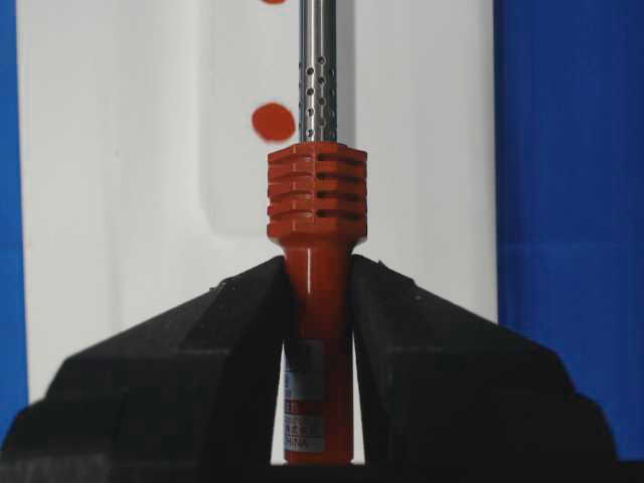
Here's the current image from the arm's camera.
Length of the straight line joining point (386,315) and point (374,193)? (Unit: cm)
about 21.9cm
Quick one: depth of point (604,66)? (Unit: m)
about 0.343m
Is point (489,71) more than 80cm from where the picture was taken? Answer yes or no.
no
